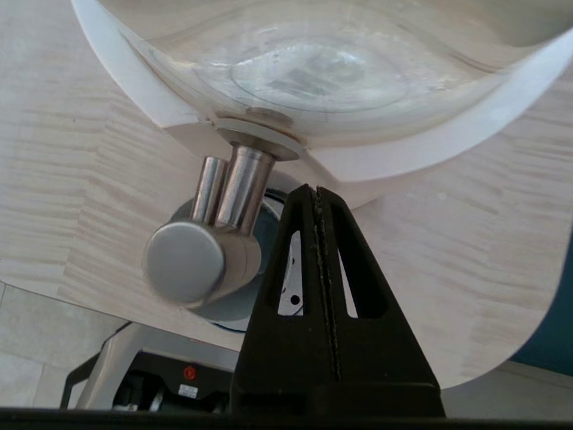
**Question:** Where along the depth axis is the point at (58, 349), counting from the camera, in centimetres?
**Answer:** 117.0 centimetres.

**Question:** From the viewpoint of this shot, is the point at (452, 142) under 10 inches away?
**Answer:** Yes.

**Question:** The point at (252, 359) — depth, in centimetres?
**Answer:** 7.4 centimetres.

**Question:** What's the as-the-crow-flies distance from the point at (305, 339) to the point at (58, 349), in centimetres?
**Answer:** 135.8 centimetres.

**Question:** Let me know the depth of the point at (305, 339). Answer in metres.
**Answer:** 0.079 metres.

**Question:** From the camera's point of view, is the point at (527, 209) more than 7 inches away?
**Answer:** Yes.

